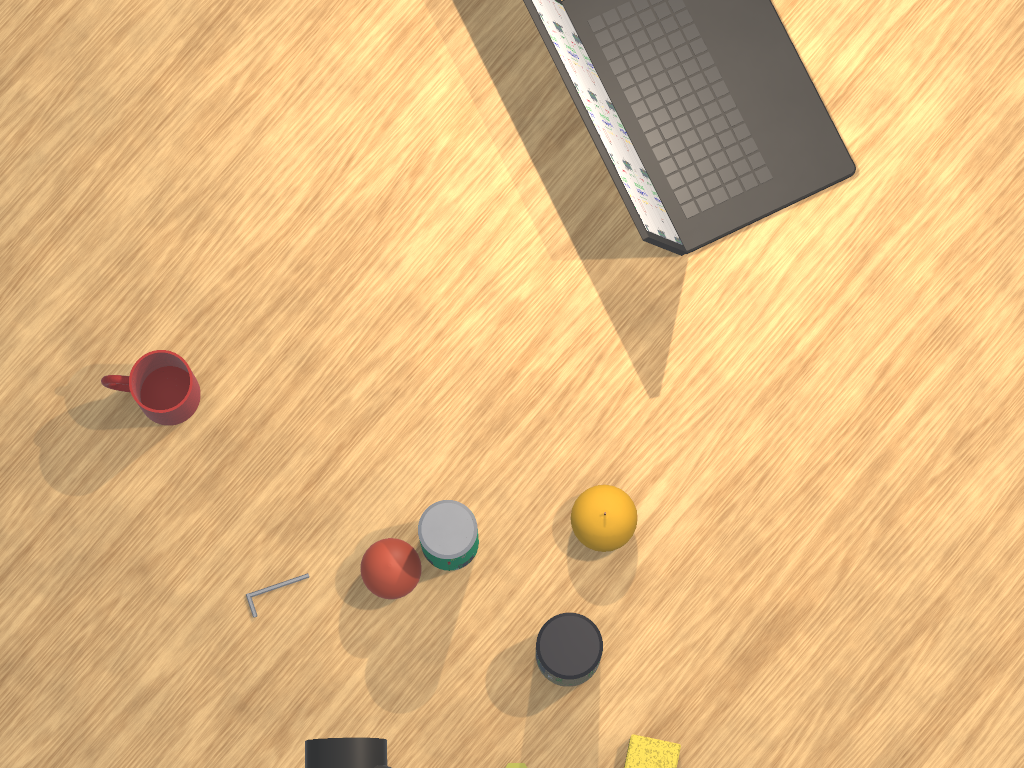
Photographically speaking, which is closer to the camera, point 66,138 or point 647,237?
point 647,237

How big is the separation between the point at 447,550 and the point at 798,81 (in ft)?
2.302

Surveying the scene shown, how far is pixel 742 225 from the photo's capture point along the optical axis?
12.145 ft

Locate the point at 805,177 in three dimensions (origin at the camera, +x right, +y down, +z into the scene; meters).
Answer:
(0.340, -0.239, 3.711)

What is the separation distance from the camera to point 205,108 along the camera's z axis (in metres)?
3.738

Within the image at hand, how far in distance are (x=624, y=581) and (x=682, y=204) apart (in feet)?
1.452

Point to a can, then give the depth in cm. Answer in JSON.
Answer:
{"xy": [569, 649], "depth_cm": 352.0}

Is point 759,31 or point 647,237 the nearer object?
point 647,237

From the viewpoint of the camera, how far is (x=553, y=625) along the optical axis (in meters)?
3.524

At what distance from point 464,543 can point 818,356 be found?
482 mm

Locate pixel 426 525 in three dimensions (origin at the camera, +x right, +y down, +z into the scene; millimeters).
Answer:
(-94, 156, 3531)

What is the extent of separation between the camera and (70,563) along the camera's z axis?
143.61 inches

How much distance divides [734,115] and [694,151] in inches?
2.51

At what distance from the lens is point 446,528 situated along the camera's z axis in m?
3.531

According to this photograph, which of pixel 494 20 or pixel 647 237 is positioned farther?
pixel 494 20

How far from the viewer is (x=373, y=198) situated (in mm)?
3720

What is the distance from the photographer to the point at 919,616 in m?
3.635

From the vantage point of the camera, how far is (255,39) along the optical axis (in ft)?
12.312

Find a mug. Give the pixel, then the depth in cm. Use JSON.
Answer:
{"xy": [160, 387], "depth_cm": 367.8}
